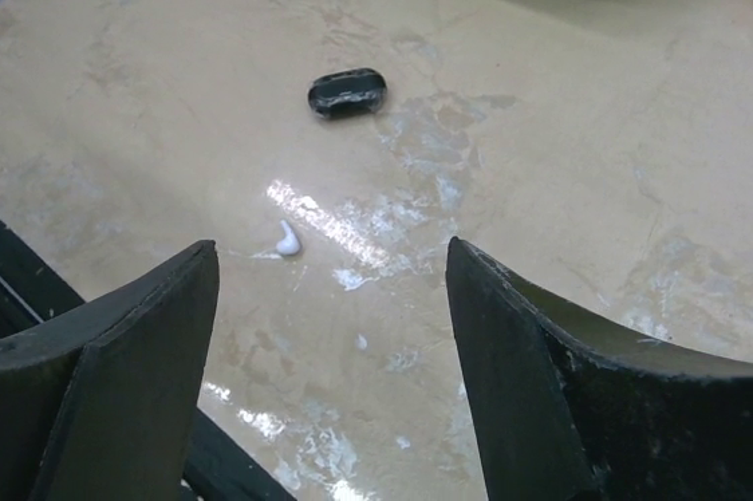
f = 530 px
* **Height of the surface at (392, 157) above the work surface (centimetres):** 0.0
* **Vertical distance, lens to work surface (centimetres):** 38.6
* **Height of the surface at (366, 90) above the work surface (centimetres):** 2.3
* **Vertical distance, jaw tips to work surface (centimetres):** 24.5
